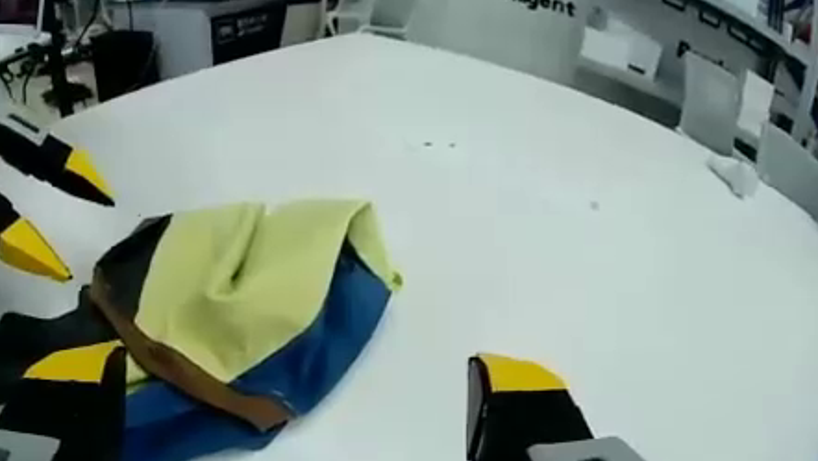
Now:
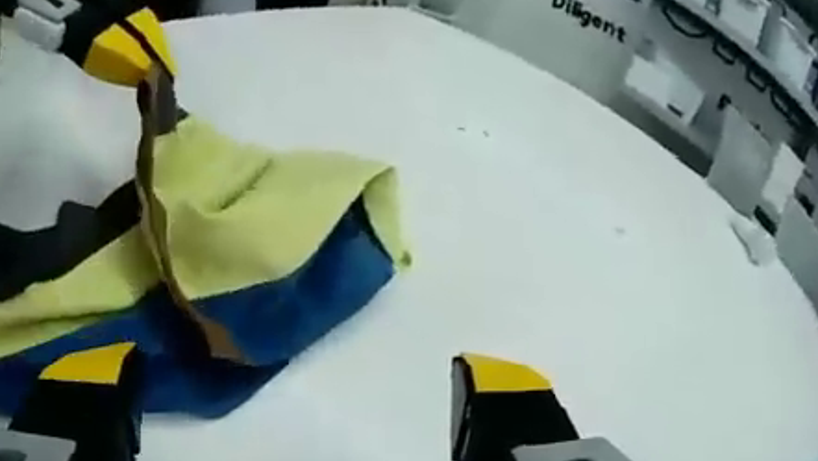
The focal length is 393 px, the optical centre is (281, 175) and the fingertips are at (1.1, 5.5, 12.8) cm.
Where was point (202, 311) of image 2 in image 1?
[239, 390]
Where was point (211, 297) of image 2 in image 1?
[245, 373]
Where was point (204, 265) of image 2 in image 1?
[229, 348]
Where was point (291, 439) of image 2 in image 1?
out of view
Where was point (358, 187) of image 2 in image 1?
[344, 228]
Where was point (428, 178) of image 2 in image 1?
[402, 201]
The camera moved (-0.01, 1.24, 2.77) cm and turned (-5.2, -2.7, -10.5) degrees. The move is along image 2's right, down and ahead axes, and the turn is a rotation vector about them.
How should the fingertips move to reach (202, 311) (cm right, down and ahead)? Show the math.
In image 1: (239, 390)
Lens distortion: too large to triangulate
Depth ≈ 17.9 cm
Right of the camera ≈ -3.8 cm
Down from the camera ≈ 6.6 cm
From the fingertips = (right, down, depth) − fingertips = (-3.8, 6.6, 17.9) − (1.1, 5.5, 12.8) = (-4.9, 1.1, 5.1) cm
Is that point where the fingertips would close? no
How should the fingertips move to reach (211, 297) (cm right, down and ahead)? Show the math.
In image 1: (245, 373)
Lens distortion: too large to triangulate
Depth ≈ 18.4 cm
Right of the camera ≈ -3.4 cm
Down from the camera ≈ 6.0 cm
From the fingertips = (right, down, depth) − fingertips = (-3.4, 6.0, 18.4) − (1.1, 5.5, 12.8) = (-4.5, 0.5, 5.6) cm
Is that point where the fingertips would close? no
